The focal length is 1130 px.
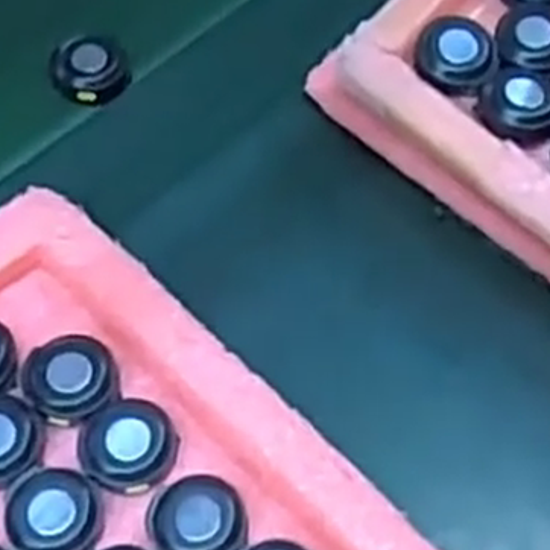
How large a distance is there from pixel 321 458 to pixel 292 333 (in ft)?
0.160

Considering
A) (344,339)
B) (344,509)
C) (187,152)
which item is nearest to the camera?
(344,509)

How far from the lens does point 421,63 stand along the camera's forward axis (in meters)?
0.415

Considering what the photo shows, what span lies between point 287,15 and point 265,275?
0.142 meters

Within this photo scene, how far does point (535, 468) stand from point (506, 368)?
0.036 metres

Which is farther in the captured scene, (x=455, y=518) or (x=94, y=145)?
(x=94, y=145)

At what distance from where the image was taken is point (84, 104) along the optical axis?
46.8cm

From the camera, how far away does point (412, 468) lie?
1.256ft

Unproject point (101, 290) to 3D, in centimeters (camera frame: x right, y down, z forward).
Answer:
(-5.9, 0.5, 39.6)

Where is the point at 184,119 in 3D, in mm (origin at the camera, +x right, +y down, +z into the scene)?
(-36, -62, 454)

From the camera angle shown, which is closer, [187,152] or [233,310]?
[233,310]

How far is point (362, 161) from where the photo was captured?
17.22 inches

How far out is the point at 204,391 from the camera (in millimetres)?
379

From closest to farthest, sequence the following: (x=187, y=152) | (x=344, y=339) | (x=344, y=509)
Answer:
(x=344, y=509) → (x=344, y=339) → (x=187, y=152)

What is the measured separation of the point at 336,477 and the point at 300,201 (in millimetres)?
113

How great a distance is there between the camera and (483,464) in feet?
1.283

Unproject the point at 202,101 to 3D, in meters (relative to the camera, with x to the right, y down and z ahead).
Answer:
(-0.029, -0.070, 0.460)

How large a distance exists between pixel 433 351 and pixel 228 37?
0.175 m

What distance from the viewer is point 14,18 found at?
499 millimetres

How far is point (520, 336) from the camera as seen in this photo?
1.322ft

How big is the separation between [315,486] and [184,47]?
0.698 feet

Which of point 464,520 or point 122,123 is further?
point 122,123

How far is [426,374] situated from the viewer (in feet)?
1.286
